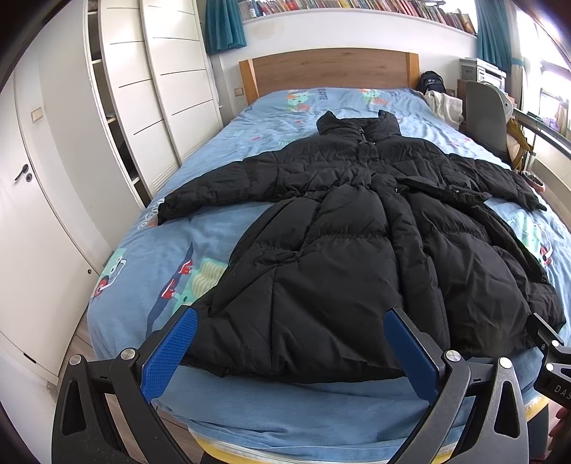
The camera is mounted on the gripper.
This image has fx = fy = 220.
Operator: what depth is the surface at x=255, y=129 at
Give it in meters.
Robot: 1.058 meters.
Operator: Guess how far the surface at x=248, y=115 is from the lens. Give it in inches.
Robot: 52.8 inches.
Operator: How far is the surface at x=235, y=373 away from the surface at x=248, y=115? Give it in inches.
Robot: 61.1 inches.
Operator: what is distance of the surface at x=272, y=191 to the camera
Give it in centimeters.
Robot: 48.9 centimeters.
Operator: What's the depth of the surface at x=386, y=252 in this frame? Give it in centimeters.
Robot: 26.0 centimeters.
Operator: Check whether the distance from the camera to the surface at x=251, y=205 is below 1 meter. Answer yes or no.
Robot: Yes.
